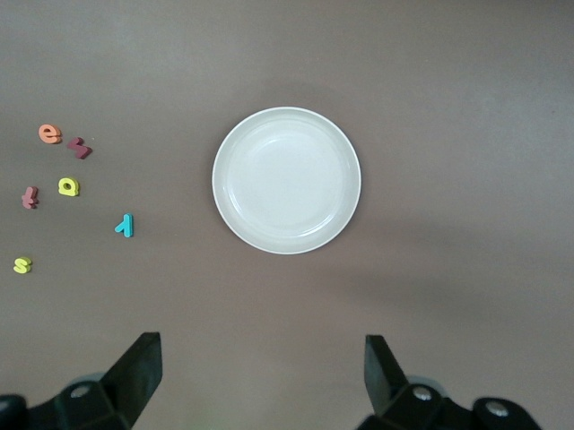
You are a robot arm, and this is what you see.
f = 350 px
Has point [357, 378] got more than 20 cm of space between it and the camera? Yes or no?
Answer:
Yes.
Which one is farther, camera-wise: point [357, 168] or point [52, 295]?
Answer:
point [52, 295]
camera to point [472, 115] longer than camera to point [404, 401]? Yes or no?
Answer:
Yes.
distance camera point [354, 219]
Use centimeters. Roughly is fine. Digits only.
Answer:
49
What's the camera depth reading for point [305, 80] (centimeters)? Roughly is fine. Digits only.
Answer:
45
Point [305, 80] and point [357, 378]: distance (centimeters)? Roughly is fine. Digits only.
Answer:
46
